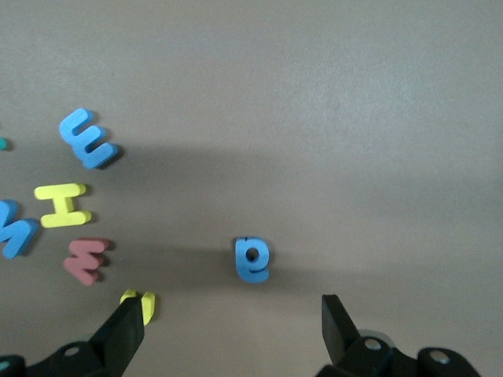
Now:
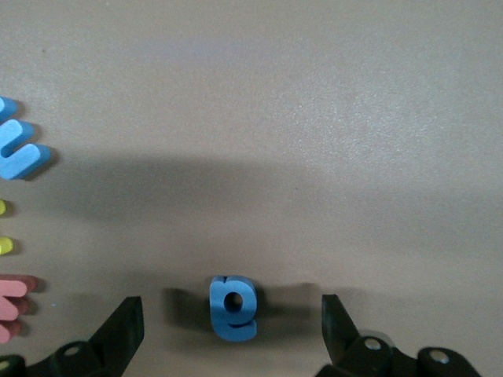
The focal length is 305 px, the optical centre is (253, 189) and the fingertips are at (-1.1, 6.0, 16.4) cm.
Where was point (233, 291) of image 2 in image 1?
[252, 247]
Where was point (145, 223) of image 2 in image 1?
[186, 199]
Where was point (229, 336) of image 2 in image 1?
[249, 279]
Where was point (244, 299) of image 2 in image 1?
[260, 253]
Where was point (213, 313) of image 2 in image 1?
[237, 263]
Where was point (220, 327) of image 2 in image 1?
[242, 272]
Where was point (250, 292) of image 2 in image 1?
[264, 248]
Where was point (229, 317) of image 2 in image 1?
[249, 266]
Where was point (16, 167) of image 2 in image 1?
[95, 160]
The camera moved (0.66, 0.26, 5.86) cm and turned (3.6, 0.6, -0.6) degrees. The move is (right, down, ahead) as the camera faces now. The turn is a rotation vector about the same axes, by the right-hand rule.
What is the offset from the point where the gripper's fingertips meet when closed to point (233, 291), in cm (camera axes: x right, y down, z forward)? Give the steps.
Same point in image 1: (252, 247)
Lens distortion: small
With the camera's turn undone = (252, 247) rotated by (-3.6, -0.6, 0.6) degrees = (248, 267)
Disparity in y = 267 - 291 = -24 px
Pixels from centre = 267 - 189 = 78 px
Depth = (focal length · move down - pixels from centre · move ahead) / disparity = (305 · 0.26 - 78 · 5.86) / (-24) = (79.3 - 457.08) / (-24) = -377.78 / (-24) = 15.7 cm
Right of the camera = (x - centre x) · depth / focal length = (233 - 253) · 15.7 / 305 = -1.0 cm
Down from the camera = (y - centre y) · depth / focal length = (291 - 189) · 15.7 / 305 = 5.3 cm
Offset = (right, down, depth) - fingertips = (-1.0, 5.3, 15.7) - (-1.1, 6.0, 16.4) = (0.1, -0.7, -0.7) cm
Between the fingers? yes
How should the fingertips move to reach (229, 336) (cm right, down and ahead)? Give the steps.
Same point in image 1: (249, 279)
Lens distortion: small
With the camera's turn undone = (249, 279) rotated by (-3.6, -0.6, 0.6) degrees = (245, 300)
Disparity in y = 300 - 336 = -36 px
Pixels from centre = 300 - 189 = 111 px
Depth = (focal length · move down - pixels from centre · move ahead) / disparity = (305 · 0.26 - 111 · 5.86) / (-36) = (79.3 - 650.46) / (-36) = -571.16 / (-36) = 15.9 cm
Right of the camera = (x - centre x) · depth / focal length = (229 - 253) · 15.9 / 305 = -1.3 cm
Down from the camera = (y - centre y) · depth / focal length = (336 - 189) · 15.9 / 305 = 7.7 cm
Offset = (right, down, depth) - fingertips = (-1.3, 7.7, 15.9) - (-1.1, 6.0, 16.4) = (-0.2, 1.7, -0.5) cm
Between the fingers? maybe
